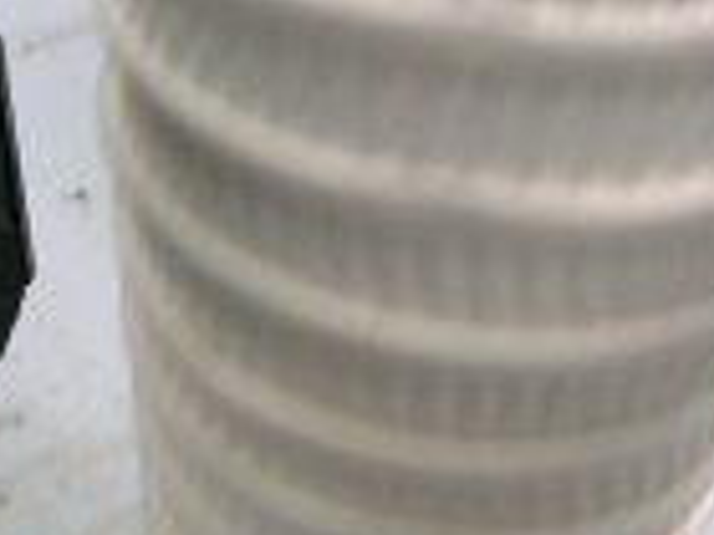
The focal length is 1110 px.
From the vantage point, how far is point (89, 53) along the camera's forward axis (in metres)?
0.527

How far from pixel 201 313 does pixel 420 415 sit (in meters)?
0.024

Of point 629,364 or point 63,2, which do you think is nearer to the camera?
point 629,364

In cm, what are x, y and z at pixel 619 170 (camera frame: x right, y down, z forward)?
(2.1, -0.8, 8.8)

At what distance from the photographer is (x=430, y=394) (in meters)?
0.103

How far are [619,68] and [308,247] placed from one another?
31 millimetres

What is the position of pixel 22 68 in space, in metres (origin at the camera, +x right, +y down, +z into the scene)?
(-0.157, -0.094, 0.515)

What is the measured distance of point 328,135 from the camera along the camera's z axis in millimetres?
88

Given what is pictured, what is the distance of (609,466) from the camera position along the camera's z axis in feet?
0.369

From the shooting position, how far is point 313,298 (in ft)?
0.325

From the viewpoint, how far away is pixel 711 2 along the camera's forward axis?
80 millimetres

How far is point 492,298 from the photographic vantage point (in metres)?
0.095

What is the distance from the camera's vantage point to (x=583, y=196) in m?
0.088

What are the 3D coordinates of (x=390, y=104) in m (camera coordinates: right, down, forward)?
(0.003, -0.013, 0.085)

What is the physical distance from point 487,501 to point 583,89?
0.157 ft

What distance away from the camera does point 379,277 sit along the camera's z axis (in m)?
0.095

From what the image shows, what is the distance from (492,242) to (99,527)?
283mm

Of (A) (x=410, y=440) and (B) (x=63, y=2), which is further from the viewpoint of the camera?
(B) (x=63, y=2)

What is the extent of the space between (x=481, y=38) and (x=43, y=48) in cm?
48.4
